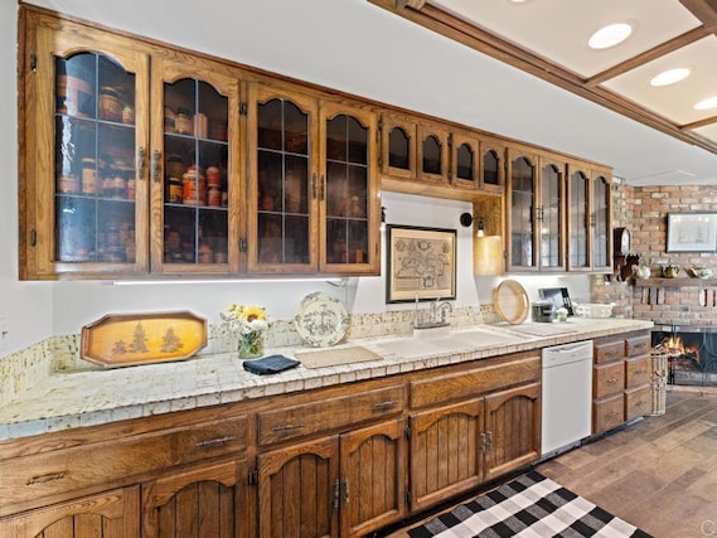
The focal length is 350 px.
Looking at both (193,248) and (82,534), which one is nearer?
(82,534)

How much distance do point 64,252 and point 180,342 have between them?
0.67 metres

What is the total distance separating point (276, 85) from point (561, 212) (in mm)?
2616

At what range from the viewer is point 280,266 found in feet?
6.25

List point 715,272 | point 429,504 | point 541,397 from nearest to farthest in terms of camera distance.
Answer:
point 429,504 → point 541,397 → point 715,272

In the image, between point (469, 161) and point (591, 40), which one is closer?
point (591, 40)

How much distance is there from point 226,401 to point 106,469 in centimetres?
44

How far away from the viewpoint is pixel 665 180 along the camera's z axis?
13.0 ft

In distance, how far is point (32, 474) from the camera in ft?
4.07

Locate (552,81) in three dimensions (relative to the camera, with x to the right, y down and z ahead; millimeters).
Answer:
(1039, -1003, 1811)

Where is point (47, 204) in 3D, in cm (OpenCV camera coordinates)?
(-128, -26, 150)

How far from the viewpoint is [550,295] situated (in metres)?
3.37

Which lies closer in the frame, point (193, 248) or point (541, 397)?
point (193, 248)

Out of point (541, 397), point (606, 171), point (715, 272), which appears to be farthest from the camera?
point (715, 272)

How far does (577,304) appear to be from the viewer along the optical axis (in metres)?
3.64

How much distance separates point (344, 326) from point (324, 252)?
1.85 ft

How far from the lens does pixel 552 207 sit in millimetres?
3023

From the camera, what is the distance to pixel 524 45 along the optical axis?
1599 millimetres

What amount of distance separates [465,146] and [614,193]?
2.71m

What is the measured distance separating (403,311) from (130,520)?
1869 millimetres

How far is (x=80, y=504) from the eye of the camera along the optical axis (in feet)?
4.23

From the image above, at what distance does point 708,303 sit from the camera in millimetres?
4056

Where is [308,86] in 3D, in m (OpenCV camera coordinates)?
(-0.28, -1.02, 1.95)
